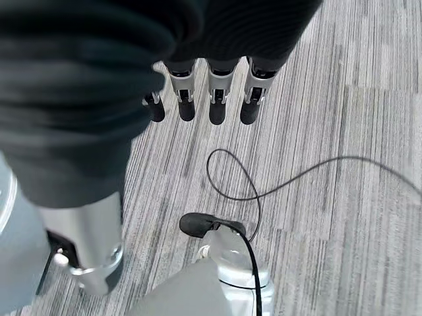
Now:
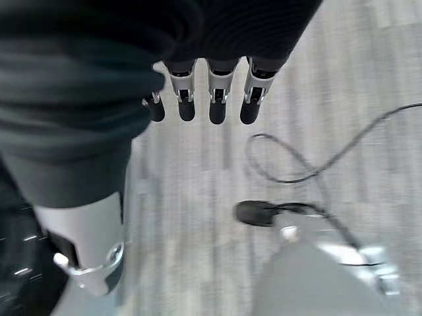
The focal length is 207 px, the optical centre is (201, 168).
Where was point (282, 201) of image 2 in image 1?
[225, 217]
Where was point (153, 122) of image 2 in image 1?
hidden
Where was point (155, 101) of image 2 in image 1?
on the gripper
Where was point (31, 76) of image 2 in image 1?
on the gripper
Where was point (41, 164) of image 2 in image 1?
on the gripper
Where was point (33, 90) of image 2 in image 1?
on the gripper
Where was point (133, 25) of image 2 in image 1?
on the gripper
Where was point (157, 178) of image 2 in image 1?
hidden
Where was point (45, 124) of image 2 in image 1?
on the gripper
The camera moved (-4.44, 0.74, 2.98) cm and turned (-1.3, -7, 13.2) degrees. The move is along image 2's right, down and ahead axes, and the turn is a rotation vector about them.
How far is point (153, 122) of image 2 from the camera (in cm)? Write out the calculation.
Match in image 1: hidden, so can't triangulate
Depth by eye ≈ 67.8 cm
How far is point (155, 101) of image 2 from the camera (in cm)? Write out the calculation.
Match in image 1: it moves with the camera, so can't triangulate
Depth by eye ≈ 15.0 cm
